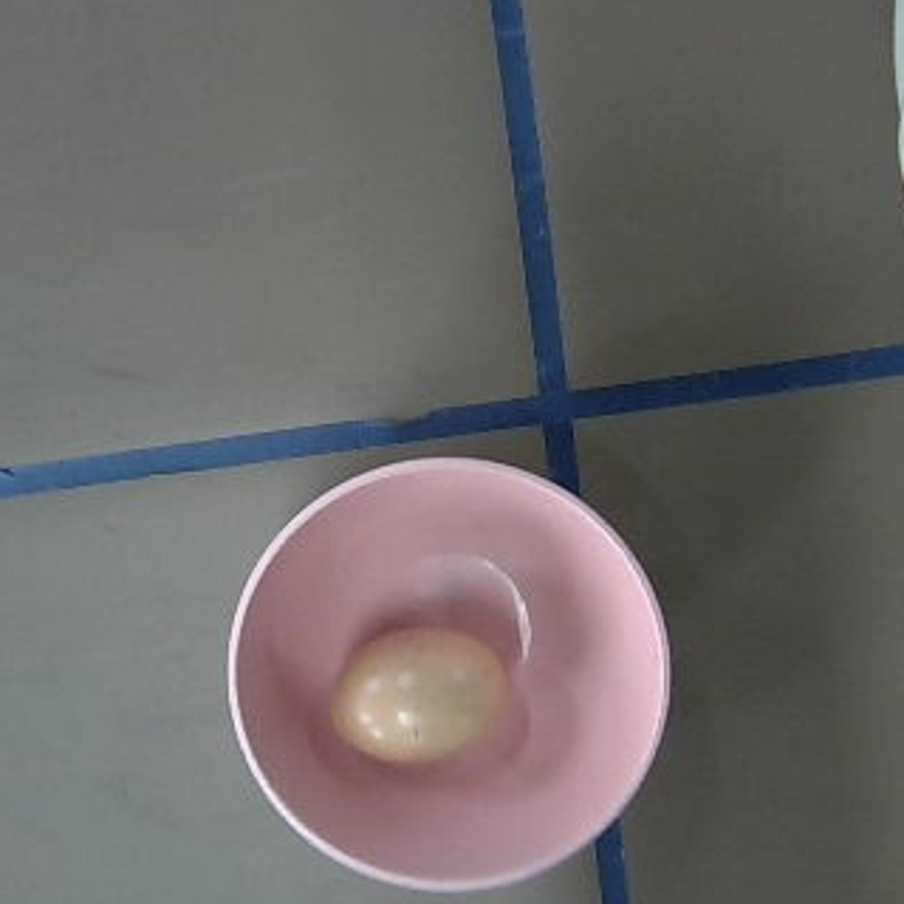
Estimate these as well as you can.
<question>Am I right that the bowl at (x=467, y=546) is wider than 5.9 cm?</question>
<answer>yes</answer>
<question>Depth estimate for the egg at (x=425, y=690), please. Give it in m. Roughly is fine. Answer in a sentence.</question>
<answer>Measured from the camera, the egg at (x=425, y=690) is 0.42 m away.</answer>
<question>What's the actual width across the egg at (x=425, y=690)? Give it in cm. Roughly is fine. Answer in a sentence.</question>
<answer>Measured across, the egg at (x=425, y=690) comes to 6 cm.</answer>
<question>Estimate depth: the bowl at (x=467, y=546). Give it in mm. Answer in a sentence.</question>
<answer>From where the picture was taken, the bowl at (x=467, y=546) is about 437 mm away.</answer>
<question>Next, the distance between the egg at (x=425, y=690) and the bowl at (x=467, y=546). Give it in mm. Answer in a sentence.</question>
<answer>The direct distance between the egg at (x=425, y=690) and the bowl at (x=467, y=546) works out to 51 mm.</answer>
